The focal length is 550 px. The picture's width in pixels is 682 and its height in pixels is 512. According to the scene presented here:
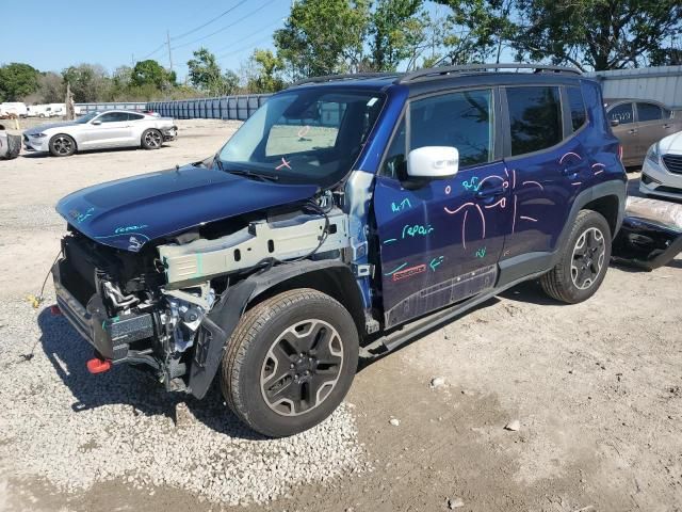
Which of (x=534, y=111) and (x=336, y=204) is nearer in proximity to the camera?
(x=336, y=204)

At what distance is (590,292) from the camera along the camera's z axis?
5.04 metres

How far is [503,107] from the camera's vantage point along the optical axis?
3988 millimetres

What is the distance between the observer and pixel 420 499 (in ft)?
8.95

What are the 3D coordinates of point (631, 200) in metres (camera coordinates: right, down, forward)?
(3.26, -0.63, 6.16)

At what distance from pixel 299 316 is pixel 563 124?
9.52 feet

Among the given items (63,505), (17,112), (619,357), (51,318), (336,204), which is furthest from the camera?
(17,112)

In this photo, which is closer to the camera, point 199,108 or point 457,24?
point 457,24

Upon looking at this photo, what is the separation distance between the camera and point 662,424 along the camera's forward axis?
328 centimetres

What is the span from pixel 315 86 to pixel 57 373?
2.80 meters

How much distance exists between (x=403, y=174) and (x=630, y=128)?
9901mm

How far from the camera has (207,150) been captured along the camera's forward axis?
19688 millimetres

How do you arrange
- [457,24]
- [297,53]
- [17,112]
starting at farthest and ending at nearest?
[17,112] > [297,53] > [457,24]

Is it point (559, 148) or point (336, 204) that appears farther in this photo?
point (559, 148)

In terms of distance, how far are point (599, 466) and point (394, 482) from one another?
3.64 feet

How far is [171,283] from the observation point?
2.62 m

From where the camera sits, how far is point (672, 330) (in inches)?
177

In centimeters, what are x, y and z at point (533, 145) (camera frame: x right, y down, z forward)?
(147, -84, 420)

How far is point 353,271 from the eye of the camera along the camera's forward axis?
3.29m

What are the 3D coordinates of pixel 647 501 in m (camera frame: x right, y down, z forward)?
(1.50, 1.20, 2.68)

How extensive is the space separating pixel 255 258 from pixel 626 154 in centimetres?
1078

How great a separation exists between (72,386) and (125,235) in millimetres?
1645

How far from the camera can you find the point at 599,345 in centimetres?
427
